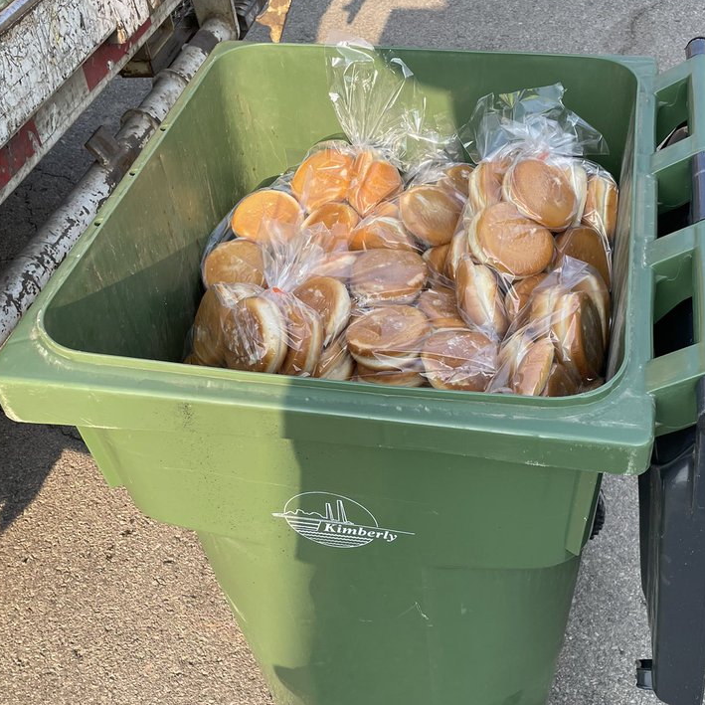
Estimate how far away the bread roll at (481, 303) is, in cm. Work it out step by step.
Edges: (467, 256), (492, 338)
Actual size: about 13.8 cm
Apparent size = sqrt((492 - 467)^2 + (338 - 256)^2) = 86 px
Focal length: about 870 px
Depth = focal length * actual size / apparent size = 870 * 13.8 / 86 = 139.6 cm
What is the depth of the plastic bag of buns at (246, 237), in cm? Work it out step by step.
Edges: (293, 170), (223, 284)
Actual size: about 24.4 cm
Apparent size = sqrt((293 - 223)^2 + (284 - 170)^2) = 134 px
Depth = focal length * actual size / apparent size = 870 * 24.4 / 134 = 158.4 cm
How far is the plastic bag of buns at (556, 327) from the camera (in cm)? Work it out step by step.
Edges: (565, 257), (565, 395)
Actual size: about 20.5 cm
Apparent size = 395 - 257 = 138 px
Depth = focal length * actual size / apparent size = 870 * 20.5 / 138 = 129.2 cm
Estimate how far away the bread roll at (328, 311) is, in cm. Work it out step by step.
Edges: (311, 277), (343, 332)
Actual size: about 10.4 cm
Apparent size = sqrt((343 - 311)^2 + (332 - 277)^2) = 64 px
Depth = focal length * actual size / apparent size = 870 * 10.4 / 64 = 141.4 cm
